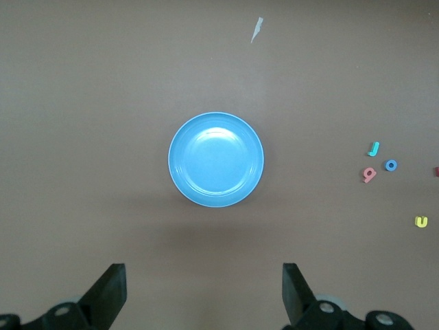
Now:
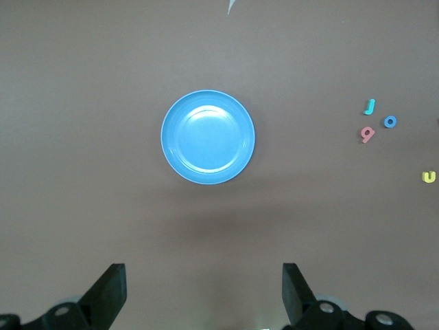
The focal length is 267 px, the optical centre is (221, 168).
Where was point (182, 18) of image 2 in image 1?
[206, 39]
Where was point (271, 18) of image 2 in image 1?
[292, 53]
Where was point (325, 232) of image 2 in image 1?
[320, 266]
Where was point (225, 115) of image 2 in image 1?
[235, 139]
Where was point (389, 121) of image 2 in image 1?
[390, 164]
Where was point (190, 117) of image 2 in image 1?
[200, 137]
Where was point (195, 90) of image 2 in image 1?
[209, 111]
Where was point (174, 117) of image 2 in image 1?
[185, 135]
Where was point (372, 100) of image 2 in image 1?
[377, 142]
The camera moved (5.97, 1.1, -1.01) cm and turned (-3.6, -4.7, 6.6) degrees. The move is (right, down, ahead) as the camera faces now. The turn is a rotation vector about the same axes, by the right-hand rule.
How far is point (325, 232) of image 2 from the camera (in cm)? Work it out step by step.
In image 1: (320, 266)
Lens distortion: small
Without the rotation = (320, 266) rotated by (3.6, 4.7, -6.6) degrees = (353, 237)
Disparity in x = 353 − 325 = 28 px
Pixels from centre = 353 − 221 = 132 px
Depth = (focal length × move right − pixels from centre × move ahead) / disparity = (267 × 5.97 − 132 × (-1.01)) / 28 = (1593.99 − (-133.32)) / 28 = 1727.31 / 28 = 61.7 cm
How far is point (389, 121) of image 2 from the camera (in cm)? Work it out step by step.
In image 1: (390, 164)
Lens distortion: small
Without the rotation = (390, 164) rotated by (3.6, 4.7, -6.6) degrees = (421, 124)
Disparity in x = 421 − 389 = 32 px
Pixels from centre = 421 − 221 = 200 px
Depth = (focal length × move right − pixels from centre × move ahead) / disparity = (267 × 5.97 − 200 × (-1.01)) / 32 = (1593.99 − (-202)) / 32 = 1795.99 / 32 = 56.1 cm
